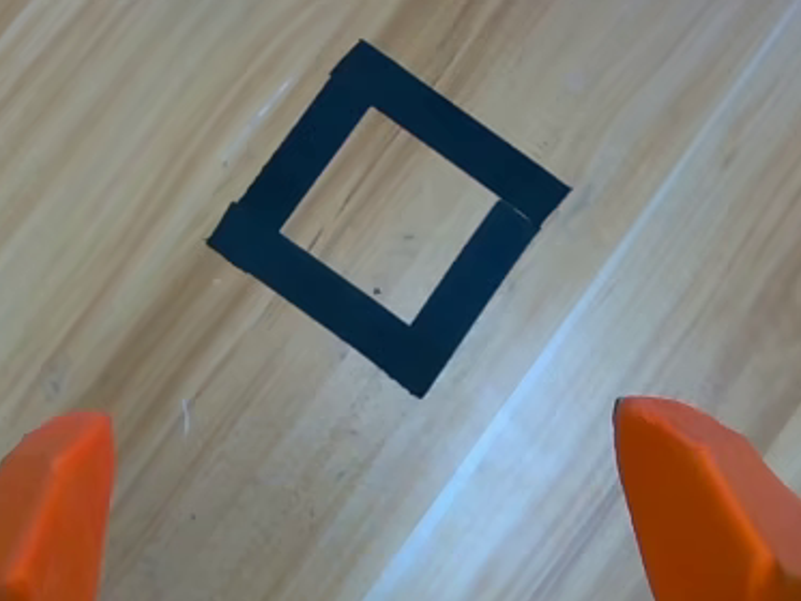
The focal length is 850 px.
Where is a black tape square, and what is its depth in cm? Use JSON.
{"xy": [366, 82], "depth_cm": 33.3}
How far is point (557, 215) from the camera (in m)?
0.329
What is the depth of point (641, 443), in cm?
13.0
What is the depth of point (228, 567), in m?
0.321
